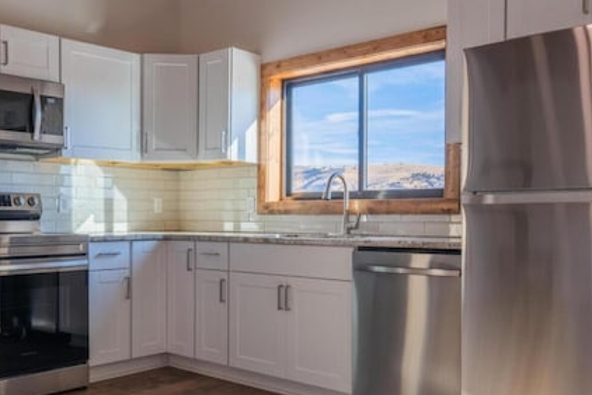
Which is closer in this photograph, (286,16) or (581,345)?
(581,345)

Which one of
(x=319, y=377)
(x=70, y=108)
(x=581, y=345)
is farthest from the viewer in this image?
(x=70, y=108)

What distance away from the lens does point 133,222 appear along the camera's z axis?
183 inches

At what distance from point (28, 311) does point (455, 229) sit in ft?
7.53

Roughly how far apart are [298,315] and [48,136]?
69.5 inches

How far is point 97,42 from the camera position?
14.7ft

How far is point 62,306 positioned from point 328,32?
7.48ft

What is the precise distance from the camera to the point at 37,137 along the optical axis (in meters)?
3.66

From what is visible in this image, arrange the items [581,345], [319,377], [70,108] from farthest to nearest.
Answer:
[70,108]
[319,377]
[581,345]

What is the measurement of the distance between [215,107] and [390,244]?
178cm

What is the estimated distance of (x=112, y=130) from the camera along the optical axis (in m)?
4.16

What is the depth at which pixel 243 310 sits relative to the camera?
3.68 metres

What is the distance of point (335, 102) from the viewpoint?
13.9 ft

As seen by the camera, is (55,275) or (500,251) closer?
(500,251)

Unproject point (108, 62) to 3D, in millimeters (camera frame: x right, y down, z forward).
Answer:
(-1197, -864, 4156)

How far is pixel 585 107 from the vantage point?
2359mm

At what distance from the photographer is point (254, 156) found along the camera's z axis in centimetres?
437

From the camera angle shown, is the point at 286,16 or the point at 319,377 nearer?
the point at 319,377

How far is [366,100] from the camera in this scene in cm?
406

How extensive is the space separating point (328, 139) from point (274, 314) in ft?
4.24

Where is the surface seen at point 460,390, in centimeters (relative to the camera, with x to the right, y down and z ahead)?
(70, 82, 279)

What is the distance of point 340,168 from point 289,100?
0.65 metres

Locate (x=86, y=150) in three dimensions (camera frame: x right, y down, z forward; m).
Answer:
(-1.30, -0.29, 4.00)
